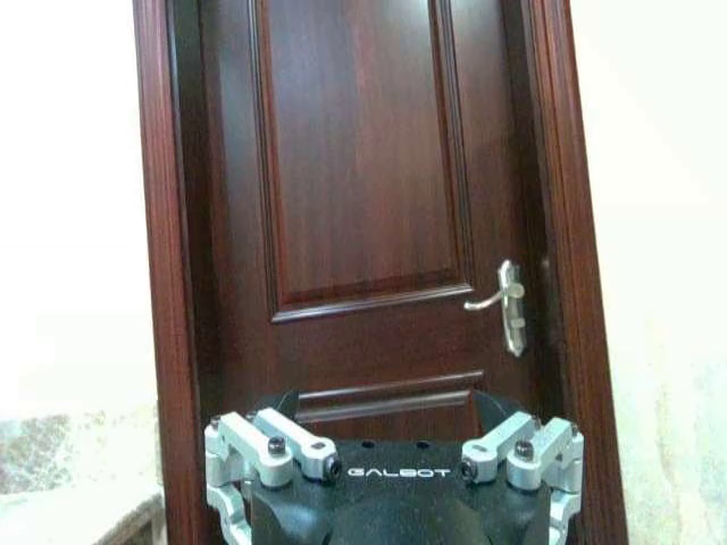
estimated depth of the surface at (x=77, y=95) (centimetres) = 79
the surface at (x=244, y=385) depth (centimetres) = 80
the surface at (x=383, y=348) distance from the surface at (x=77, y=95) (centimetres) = 77
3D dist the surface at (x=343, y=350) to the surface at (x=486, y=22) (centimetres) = 60
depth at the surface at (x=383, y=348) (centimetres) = 78
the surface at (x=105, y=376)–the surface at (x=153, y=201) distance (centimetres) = 28
